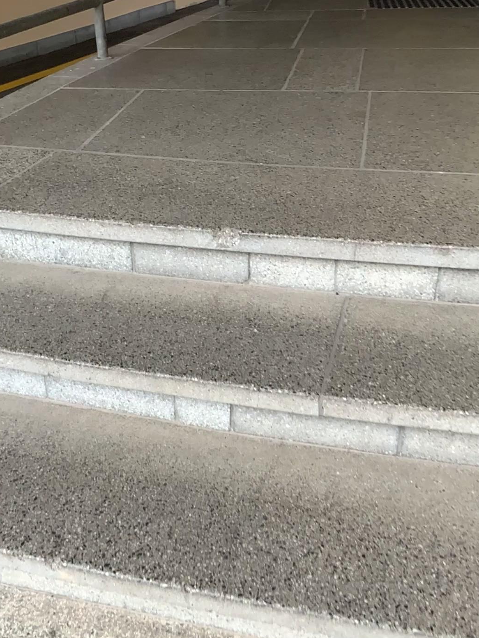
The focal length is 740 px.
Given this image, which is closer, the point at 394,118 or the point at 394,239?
the point at 394,239

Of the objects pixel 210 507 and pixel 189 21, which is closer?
pixel 210 507

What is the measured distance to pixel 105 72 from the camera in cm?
276

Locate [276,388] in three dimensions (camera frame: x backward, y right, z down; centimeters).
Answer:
(-131, 6, 12)

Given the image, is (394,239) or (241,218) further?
(241,218)

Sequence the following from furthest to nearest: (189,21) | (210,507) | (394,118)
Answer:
(189,21) > (394,118) > (210,507)

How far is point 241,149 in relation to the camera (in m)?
1.95

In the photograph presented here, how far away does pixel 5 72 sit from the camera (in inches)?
95.7

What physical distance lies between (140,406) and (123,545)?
1.05 feet

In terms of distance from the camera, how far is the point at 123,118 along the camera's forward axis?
2.23m

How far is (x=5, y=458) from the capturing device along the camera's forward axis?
1.36m

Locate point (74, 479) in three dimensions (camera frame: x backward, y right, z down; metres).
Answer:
(-1.31, -0.29, 0.28)

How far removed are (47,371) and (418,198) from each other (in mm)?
878

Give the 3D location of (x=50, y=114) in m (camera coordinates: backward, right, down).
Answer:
(-2.28, -0.59, -0.64)

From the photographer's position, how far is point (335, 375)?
4.34 feet

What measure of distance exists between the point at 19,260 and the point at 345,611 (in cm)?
108

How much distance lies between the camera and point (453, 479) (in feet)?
4.27

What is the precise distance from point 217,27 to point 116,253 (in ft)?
7.46

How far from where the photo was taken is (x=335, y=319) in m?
1.48

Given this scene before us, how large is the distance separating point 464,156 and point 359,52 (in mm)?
1297

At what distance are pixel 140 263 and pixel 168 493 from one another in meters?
0.57

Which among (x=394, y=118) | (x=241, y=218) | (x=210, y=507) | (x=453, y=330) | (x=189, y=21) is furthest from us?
(x=189, y=21)

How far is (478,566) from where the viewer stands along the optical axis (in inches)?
45.0
